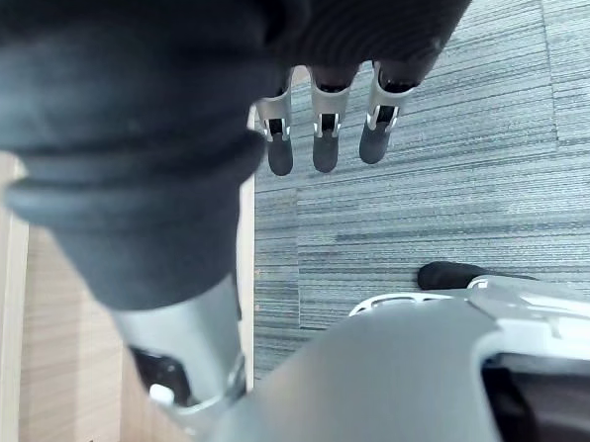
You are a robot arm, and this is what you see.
The depth of the surface at (514, 45) is 526 millimetres.
Measured from the camera, the farther of the surface at (485, 191) and the surface at (442, 413) is the surface at (485, 191).
The grey striped carpet at (456, 181) has a depth from the camera of 540 millimetres.
In this image, the depth of the surface at (126, 140) is roughly 44 millimetres.
The range from the camera to the surface at (362, 200) is 609 millimetres.
The surface at (358, 220) lies at roughly 608 millimetres from the camera.
The z-distance from the camera to the surface at (538, 387) is 98 millimetres.
